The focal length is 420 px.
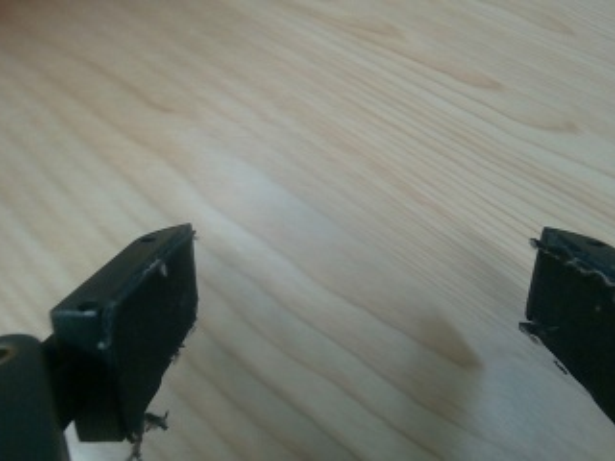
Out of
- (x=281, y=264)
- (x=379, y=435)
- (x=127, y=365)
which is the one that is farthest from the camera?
(x=281, y=264)

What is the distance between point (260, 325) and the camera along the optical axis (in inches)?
4.46

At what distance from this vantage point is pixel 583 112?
0.162 m

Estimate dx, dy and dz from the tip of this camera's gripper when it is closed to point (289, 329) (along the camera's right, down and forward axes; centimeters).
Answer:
(-1.7, 2.0, 0.1)

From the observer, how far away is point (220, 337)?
0.111m

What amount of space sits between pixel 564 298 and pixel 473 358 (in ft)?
0.124

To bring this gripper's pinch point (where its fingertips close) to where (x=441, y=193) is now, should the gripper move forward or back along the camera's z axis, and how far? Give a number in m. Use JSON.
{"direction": "forward", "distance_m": 0.027}

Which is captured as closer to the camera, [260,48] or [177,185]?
[177,185]

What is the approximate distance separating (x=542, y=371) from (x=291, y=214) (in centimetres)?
8.4

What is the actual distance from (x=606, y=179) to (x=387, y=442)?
12.1 cm

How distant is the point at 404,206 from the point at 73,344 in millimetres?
101

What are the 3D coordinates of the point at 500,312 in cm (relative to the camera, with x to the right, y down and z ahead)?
(5.6, 2.4, 11.9)

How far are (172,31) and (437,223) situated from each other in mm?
129

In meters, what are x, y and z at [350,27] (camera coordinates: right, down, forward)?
(0.019, -0.087, 0.177)

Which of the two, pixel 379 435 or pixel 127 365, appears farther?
pixel 379 435

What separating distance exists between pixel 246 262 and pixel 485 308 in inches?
2.78

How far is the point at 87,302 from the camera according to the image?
6.4cm

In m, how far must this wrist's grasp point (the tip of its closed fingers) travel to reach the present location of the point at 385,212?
0.028

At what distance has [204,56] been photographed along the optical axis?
163mm

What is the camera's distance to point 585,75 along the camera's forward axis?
173 millimetres

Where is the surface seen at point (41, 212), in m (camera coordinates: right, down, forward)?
(-0.079, -0.005, 0.126)

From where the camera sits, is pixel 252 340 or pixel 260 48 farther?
pixel 260 48

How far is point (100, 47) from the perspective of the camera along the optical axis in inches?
6.37

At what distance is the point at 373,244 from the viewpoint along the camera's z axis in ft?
0.418

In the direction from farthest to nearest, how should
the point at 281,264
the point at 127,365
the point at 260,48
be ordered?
the point at 260,48, the point at 281,264, the point at 127,365

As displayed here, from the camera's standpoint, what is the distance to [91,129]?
5.59 inches

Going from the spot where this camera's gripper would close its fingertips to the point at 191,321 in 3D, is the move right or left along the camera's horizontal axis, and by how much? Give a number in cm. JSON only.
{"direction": "left", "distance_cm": 4.2}
